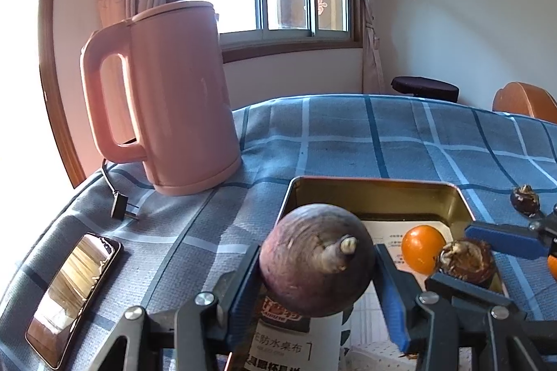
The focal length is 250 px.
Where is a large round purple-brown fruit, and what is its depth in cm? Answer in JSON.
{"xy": [318, 254], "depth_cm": 8.9}
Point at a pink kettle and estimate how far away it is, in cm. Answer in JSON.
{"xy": [170, 50], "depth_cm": 20.5}
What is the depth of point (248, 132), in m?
0.388
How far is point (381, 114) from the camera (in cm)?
38.5
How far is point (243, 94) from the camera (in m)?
1.195
